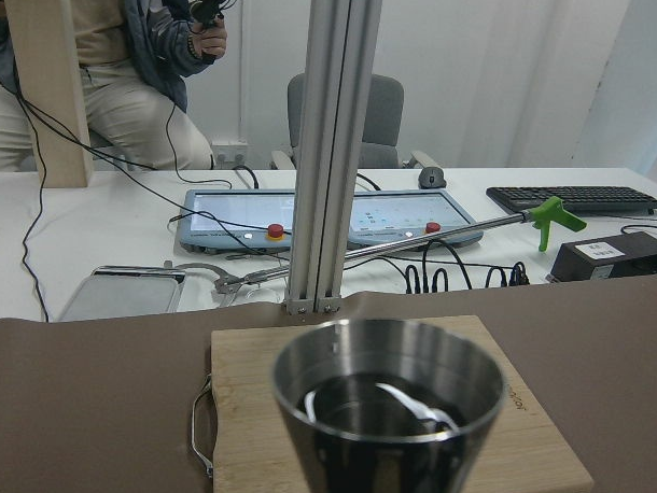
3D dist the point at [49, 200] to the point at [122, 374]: 67 centimetres
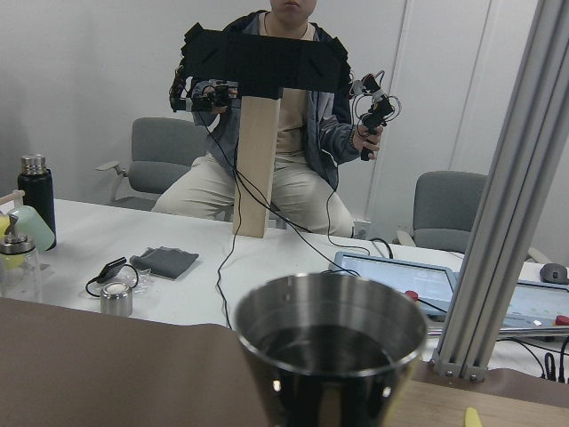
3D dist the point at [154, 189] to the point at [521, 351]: 199 centimetres
